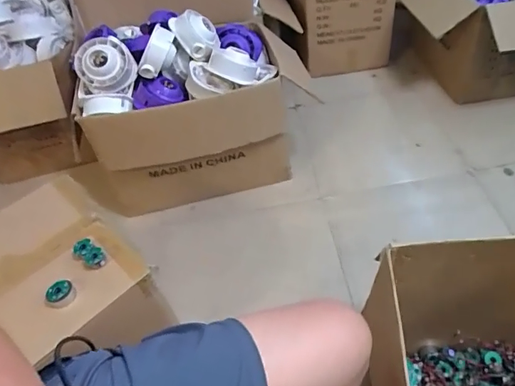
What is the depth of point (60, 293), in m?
0.654
